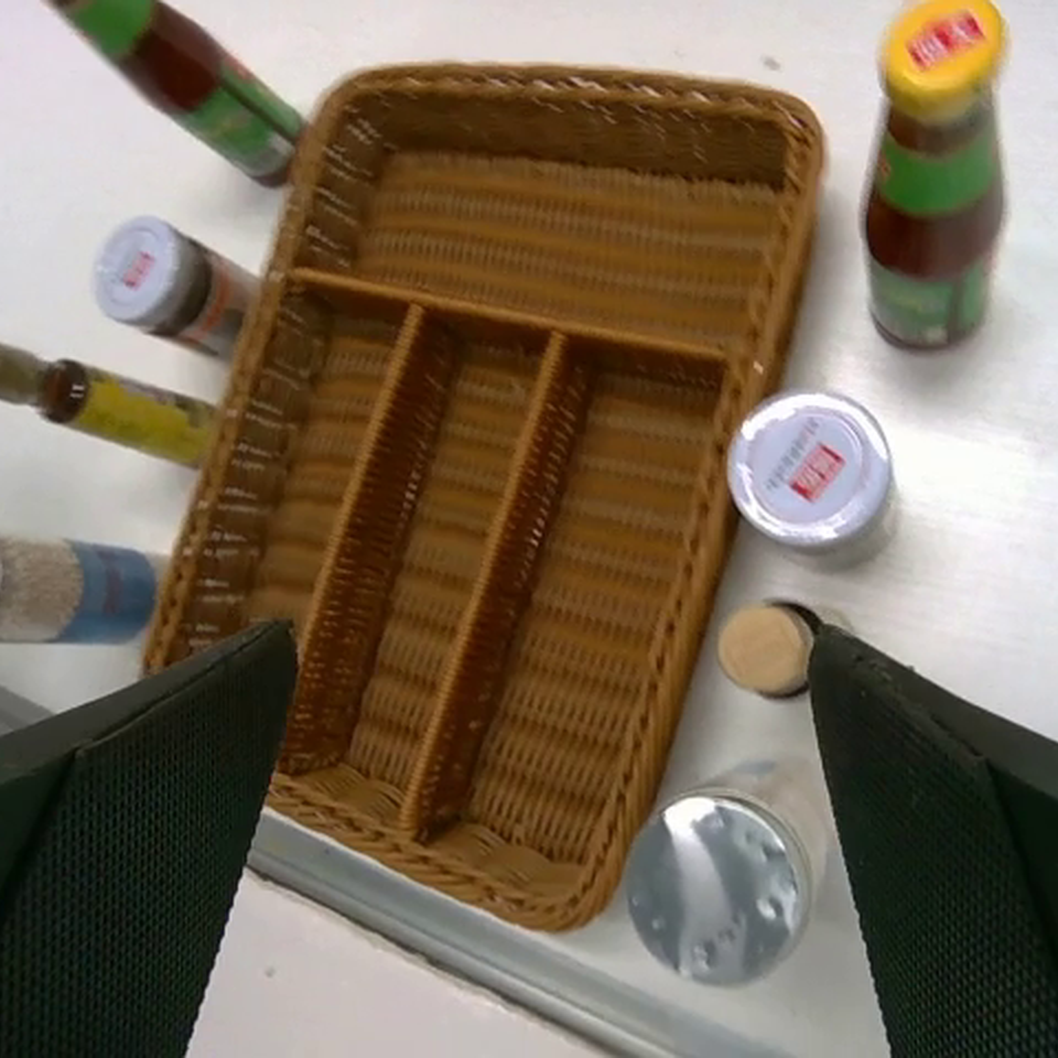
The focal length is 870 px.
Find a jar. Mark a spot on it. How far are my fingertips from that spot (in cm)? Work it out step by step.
Where the fingertips would meet: at (550, 638), depth ≈ 14.9 cm
Jar: at (162, 285), depth ≈ 46.6 cm
Forward = object depth − fingertip depth = 46.6 − 14.9 = 31.7 cm
Right of the fingertips ≈ -22.5 cm
Down from the fingertips ≈ -15.6 cm
Straight-line distance = √(forward² + right² + down²) = √(31.7² + (-22.5)² + (-15.6)²) = 41.9 cm
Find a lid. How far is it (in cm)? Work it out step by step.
Position in the image: (810, 452)
Opposite edges: (728, 471), (891, 471)
Size in pixels = 891 − 728 = 163 px
Real size ≈ 6.1 cm
Distance = focal length × real size ÷ size in pixels = 870 × 6.1 ÷ 163 = 32.6 cm
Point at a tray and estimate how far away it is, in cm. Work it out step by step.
Position in the image: (514, 336)
Opposite edges: (363, 850), (590, 71)
Size in pixels = √((590 − 363)² + (850 − 71)²) = 811 px
Real size ≈ 40.0 cm
Distance = focal length × real size ÷ size in pixels = 870 × 40.0 ÷ 811 = 42.9 cm
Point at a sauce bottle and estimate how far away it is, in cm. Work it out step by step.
Position in the image: (935, 177)
Opposite edges: (873, 174), (1001, 174)
Size in pixels = 1001 − 873 = 128 px
Real size ≈ 4.2 cm
Distance = focal length × real size ÷ size in pixels = 870 × 4.2 ÷ 128 = 28.5 cm
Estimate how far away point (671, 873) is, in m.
0.275
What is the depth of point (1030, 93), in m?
0.411
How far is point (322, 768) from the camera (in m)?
0.473
